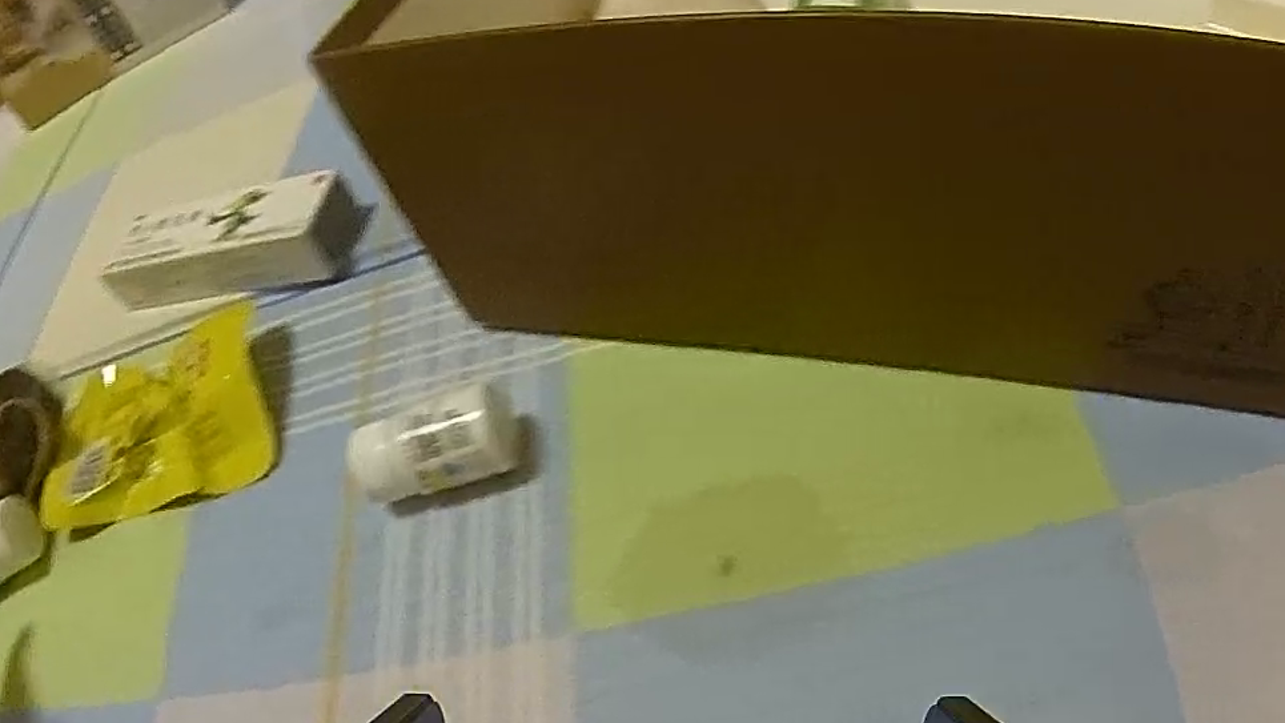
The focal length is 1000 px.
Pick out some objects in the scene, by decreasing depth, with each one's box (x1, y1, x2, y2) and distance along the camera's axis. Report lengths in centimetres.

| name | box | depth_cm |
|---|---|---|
| small white carton | [101, 170, 366, 309] | 36.2 |
| yellow snack packet | [39, 301, 277, 531] | 34.1 |
| white pill bottle | [348, 382, 523, 502] | 28.2 |

